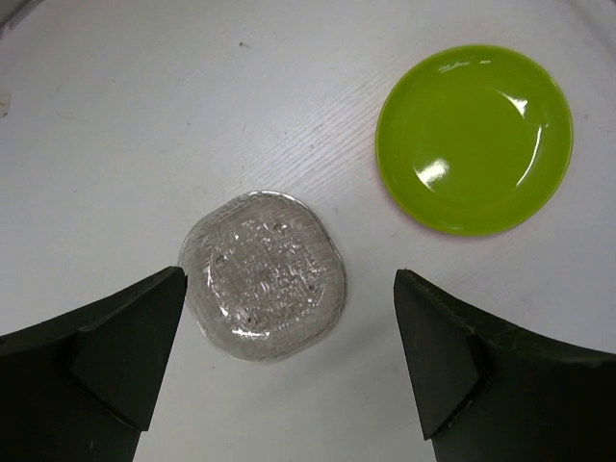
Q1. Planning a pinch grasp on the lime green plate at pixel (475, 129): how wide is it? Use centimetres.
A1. Around 15.2 cm across.

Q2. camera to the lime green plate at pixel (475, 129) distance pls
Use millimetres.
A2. Maybe 312 mm.

